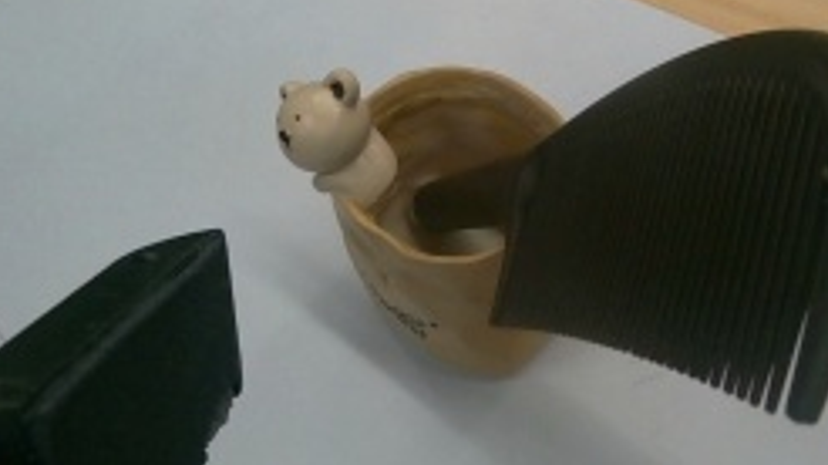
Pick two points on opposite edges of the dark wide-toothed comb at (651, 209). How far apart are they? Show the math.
Actual span ~ 5.0 cm
Edge pixels: (608, 344), (703, 49)
Span in pixels = sqrt((703 - 608)**2 + (344 - 49)**2) = 310 px
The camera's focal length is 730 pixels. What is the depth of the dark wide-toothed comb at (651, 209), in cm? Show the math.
Depth = focal length * actual span / span in pixels = 730 * 5.0 / 310 = 11.8 cm
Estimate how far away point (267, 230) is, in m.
0.31
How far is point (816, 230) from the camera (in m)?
0.08
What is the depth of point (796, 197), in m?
0.09
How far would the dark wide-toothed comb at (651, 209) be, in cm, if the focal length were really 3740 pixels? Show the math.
Depth = focal length * actual span / span in pixels = 3740 * 5.0 / 310 = 60.3 cm
